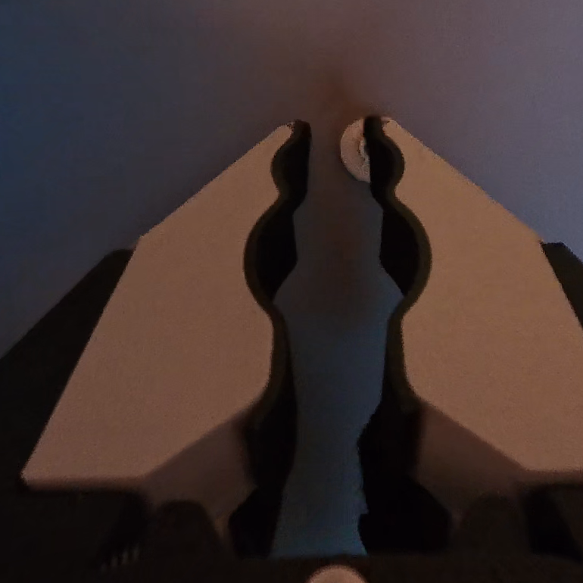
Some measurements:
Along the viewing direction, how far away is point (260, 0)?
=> Point (260, 0) appears at a camera distance of 6.2 inches.
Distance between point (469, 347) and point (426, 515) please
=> Straight-line distance, point (469, 347) to point (426, 515): 3.6 inches.
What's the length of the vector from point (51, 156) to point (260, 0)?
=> Straight-line distance, point (51, 156) to point (260, 0): 2.8 inches.
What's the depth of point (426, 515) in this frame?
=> The photo places point (426, 515) at a depth of 6.2 inches.
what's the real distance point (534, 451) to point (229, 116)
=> As the crow flies, point (534, 451) to point (229, 116) is 4.7 inches.
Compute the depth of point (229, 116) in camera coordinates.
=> Point (229, 116) is at a depth of 6.3 inches.
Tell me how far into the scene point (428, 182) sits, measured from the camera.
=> The camera is separated from point (428, 182) by 4.2 inches.
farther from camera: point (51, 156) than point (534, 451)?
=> yep
